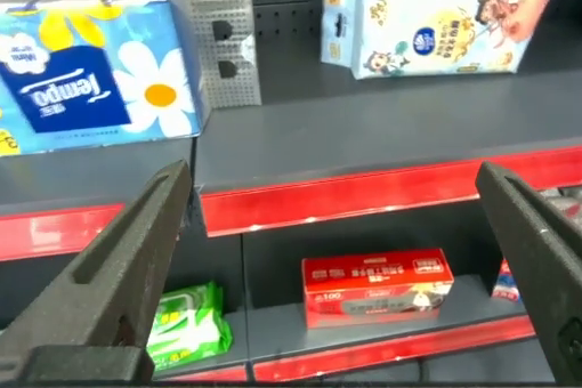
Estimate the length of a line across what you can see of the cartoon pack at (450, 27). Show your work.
Physical span ≈ 24.5 cm
Opposite edges: (323, 27), (534, 27)
Span in pixels = 534 - 323 = 211 px
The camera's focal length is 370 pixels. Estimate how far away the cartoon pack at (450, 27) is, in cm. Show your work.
Distance from the camera = focal length * physical span / span in pixels = 370 * 24.5 / 211 = 43.0 cm
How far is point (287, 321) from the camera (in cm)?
68.0
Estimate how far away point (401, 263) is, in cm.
61.6
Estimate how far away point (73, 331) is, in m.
0.07
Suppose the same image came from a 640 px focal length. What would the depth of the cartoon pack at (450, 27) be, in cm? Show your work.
Distance from the camera = focal length * physical span / span in pixels = 640 * 24.5 / 211 = 74.3 cm
